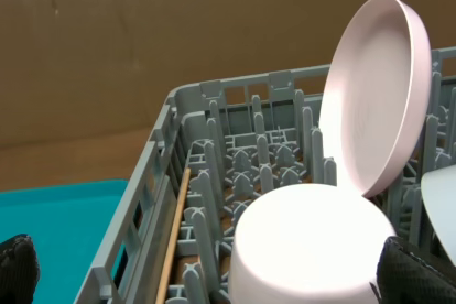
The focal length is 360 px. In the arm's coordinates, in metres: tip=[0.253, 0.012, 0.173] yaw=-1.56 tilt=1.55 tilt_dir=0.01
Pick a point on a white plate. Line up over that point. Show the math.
White plate: pixel (377, 88)
Where the gripper would land: below the picture
Gap right in the picture ≈ 0.148 m
Gap up in the picture ≈ 0.242 m
Picture right, in the arm's axes = (cos(yaw), sin(yaw)) = (cos(-1.56), sin(-1.56)) = (0.011, -1.000)
Picture up, in the arm's axes = (-sin(yaw), cos(yaw)) = (1.000, 0.011)
Move = gap right × picture right + gap up × picture up = 0.148 × (0.011, -1.000) + 0.242 × (1.000, 0.011) = (0.244, -0.145) m
Goal = tip + move = (0.253, 0.012) + (0.244, -0.145) = (0.497, -0.133) m
Distance to move = √(0.244² + (-0.145)²) = 0.284 m
Lined up already (within 0.02 m)? 0.284 ≥ 0.02, so no
